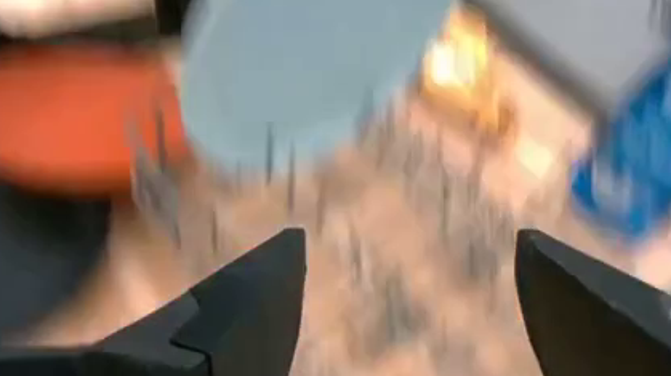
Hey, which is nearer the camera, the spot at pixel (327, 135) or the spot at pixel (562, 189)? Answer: spot at pixel (327, 135)
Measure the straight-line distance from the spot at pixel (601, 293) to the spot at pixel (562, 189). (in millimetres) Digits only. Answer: 500
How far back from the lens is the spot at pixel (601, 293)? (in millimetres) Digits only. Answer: 73
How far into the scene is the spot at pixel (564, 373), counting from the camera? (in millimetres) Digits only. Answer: 84
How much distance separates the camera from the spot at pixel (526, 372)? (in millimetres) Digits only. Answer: 417
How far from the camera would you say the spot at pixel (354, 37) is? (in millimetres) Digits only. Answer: 395
